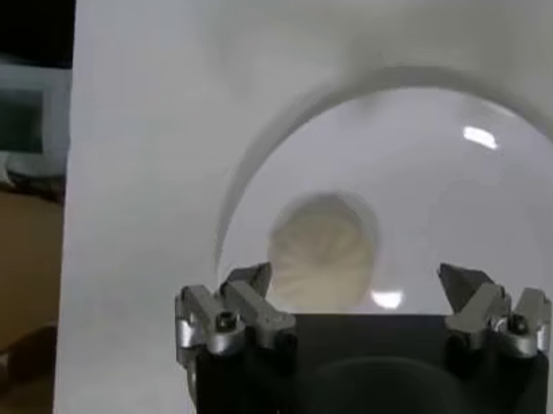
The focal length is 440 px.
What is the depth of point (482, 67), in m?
0.363
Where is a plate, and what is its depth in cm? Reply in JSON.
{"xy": [507, 229], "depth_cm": 36.0}
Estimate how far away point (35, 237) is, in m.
0.964
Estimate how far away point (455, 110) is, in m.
0.349
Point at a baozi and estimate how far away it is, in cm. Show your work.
Pixel: (323, 249)
Opposite edges: (267, 252), (376, 252)
Size in pixels = 376 - 267 = 109 px
Actual size ≈ 8.7 cm
Distance from the camera = focal length * actual size / size in pixels = 440 * 8.7 / 109 = 35.1 cm
